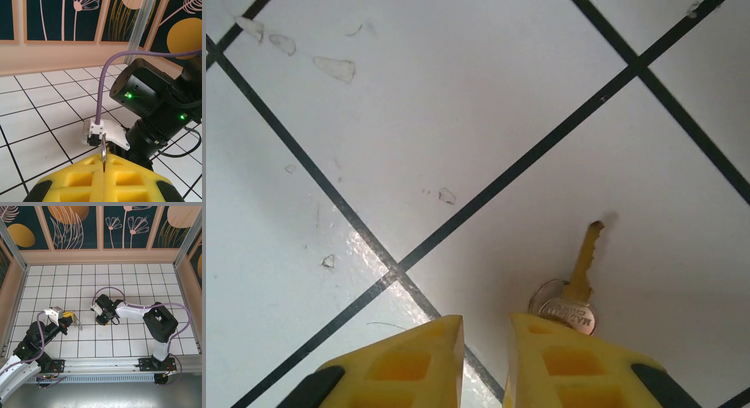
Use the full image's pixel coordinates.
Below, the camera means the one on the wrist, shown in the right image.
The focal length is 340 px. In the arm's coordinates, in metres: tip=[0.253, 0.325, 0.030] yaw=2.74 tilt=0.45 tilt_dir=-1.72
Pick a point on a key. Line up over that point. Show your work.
Key: at (576, 286)
Spot straight below the gripper: (491, 309)
Error right in the image ~ 0.027 m
Error up in the image ~ 0.008 m
Image right, in the arm's axes = (cos(yaw), sin(yaw)) = (cos(2.74), sin(2.74)) = (-0.920, 0.391)
Image up, in the arm's axes = (-sin(yaw), cos(yaw)) = (-0.391, -0.920)
Move = error right * image right + error up * image up = 0.027 * (-0.920, 0.391) + 0.008 * (-0.391, -0.920) = (-0.028, 0.003) m
New position = tip + move = (0.253, 0.325) + (-0.028, 0.003) = (0.225, 0.328) m
Distance to move = sqrt((-0.028)**2 + 0.003**2) = 0.028 m
Lined up to begin with (within 0.02 m)? 0.028 >= 0.02, so no
